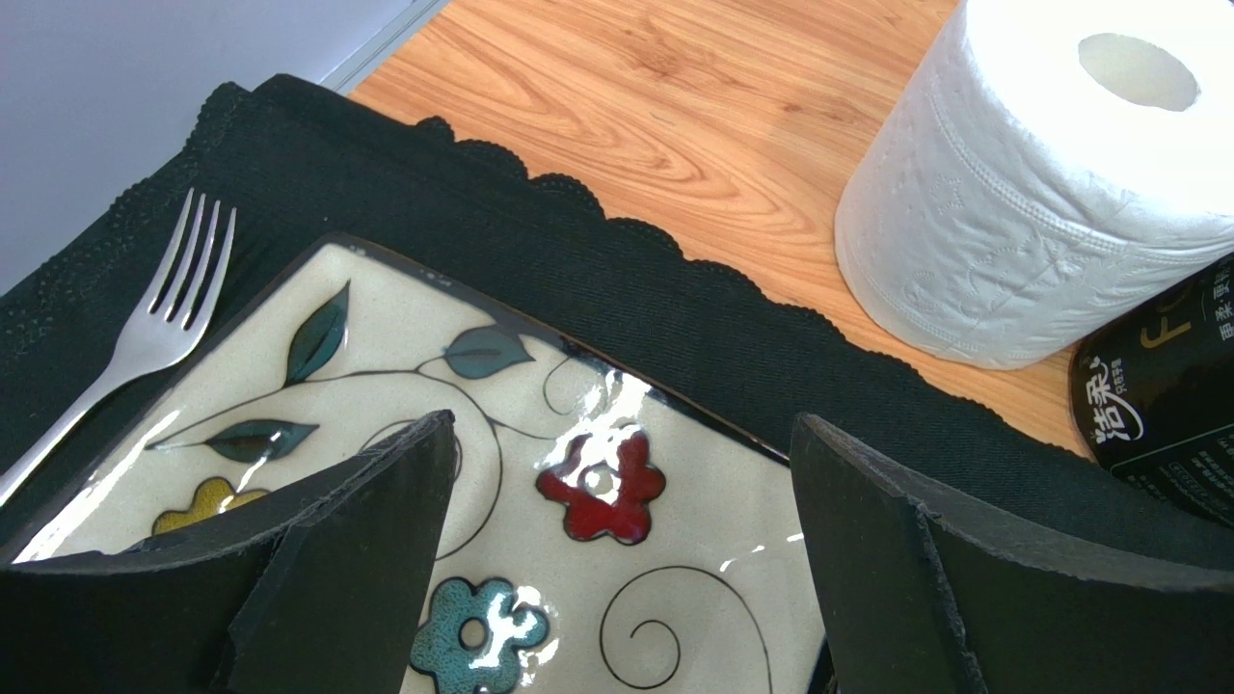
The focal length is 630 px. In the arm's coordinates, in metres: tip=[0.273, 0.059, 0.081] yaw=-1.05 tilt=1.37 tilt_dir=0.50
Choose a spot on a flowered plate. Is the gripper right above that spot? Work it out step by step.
Flowered plate: at (623, 584)
Spot straight below the gripper: (605, 494)
Gap right in the image ≈ 0.006 m
Gap up in the image ≈ -0.026 m
Image right, in the arm's axes = (cos(yaw), sin(yaw)) = (cos(-1.05), sin(-1.05)) = (0.498, -0.867)
Image up, in the arm's axes = (-sin(yaw), cos(yaw)) = (0.867, 0.498)
Move = gap right × image right + gap up × image up = 0.006 × (0.498, -0.867) + (-0.026) × (0.867, 0.498) = (-0.020, -0.018) m
Goal = tip + move = (0.273, 0.059) + (-0.020, -0.018) = (0.253, 0.041) m
Distance to move = √((-0.020)² + (-0.018)²) = 0.027 m
Lined up (within 0.02 m)? 0.027 ≥ 0.02, so no
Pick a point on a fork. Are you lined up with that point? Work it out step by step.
Fork: at (165, 329)
Spot straight below the gripper: (605, 494)
Gap right in the image ≈ -0.155 m
Gap up in the image ≈ 0.054 m
Image right, in the arm's axes = (cos(yaw), sin(yaw)) = (cos(-1.05), sin(-1.05)) = (0.498, -0.867)
Image up, in the arm's axes = (-sin(yaw), cos(yaw)) = (0.867, 0.498)
Move = gap right × image right + gap up × image up = -0.155 × (0.498, -0.867) + 0.054 × (0.867, 0.498) = (-0.030, 0.161) m
Goal = tip + move = (0.273, 0.059) + (-0.030, 0.161) = (0.243, 0.220) m
Distance to move = √((-0.030)² + 0.161²) = 0.164 m
Lined up (within 0.02 m)? 0.164 ≥ 0.02, so no
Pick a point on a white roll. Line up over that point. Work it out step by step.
White roll: at (1038, 199)
Spot straight below the gripper: (605, 494)
Gap right in the image ≈ 0.116 m
Gap up in the image ≈ 0.070 m
Image right, in the arm's axes = (cos(yaw), sin(yaw)) = (cos(-1.05), sin(-1.05)) = (0.498, -0.867)
Image up, in the arm's axes = (-sin(yaw), cos(yaw)) = (0.867, 0.498)
Move = gap right × image right + gap up × image up = 0.116 × (0.498, -0.867) + 0.070 × (0.867, 0.498) = (0.118, -0.066) m
Goal = tip + move = (0.273, 0.059) + (0.118, -0.066) = (0.391, -0.007) m
Distance to move = √(0.118² + (-0.066)²) = 0.135 m
Lined up before moving (within 0.02 m)? 0.135 ≥ 0.02, so no
